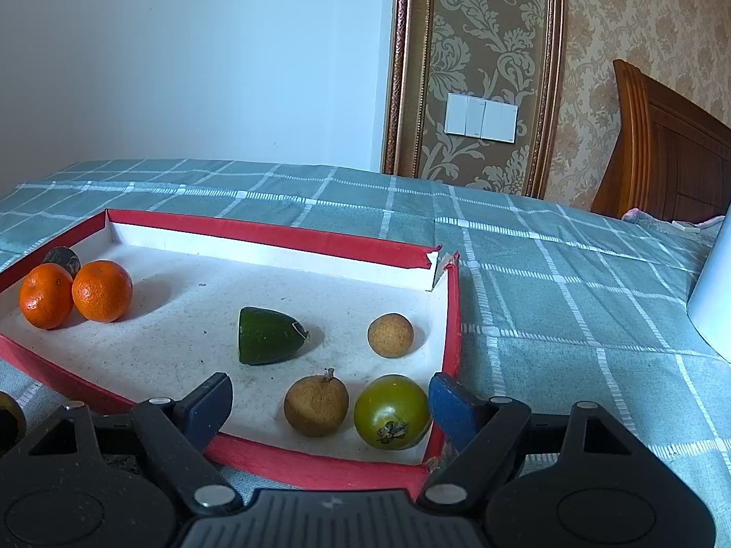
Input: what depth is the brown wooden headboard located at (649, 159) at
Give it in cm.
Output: 72.4
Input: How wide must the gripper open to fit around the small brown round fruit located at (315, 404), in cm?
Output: 3.0
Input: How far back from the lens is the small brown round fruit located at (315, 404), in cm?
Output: 16.6
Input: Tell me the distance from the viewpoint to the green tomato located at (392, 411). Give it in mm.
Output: 157
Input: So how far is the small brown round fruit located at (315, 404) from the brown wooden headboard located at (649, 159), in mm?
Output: 1065
